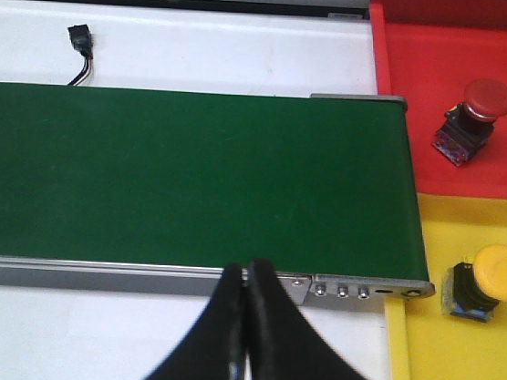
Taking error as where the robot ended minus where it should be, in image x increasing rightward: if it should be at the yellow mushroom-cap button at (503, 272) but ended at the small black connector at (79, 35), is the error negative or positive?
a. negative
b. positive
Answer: a.
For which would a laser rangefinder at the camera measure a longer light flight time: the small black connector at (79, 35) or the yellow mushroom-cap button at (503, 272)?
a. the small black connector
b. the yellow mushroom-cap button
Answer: a.
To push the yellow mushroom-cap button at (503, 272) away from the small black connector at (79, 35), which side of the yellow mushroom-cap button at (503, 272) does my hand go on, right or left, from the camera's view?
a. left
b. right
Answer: a.
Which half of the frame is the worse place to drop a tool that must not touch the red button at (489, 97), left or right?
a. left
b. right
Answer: b.
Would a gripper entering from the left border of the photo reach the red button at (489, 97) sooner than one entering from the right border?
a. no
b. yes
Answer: a.
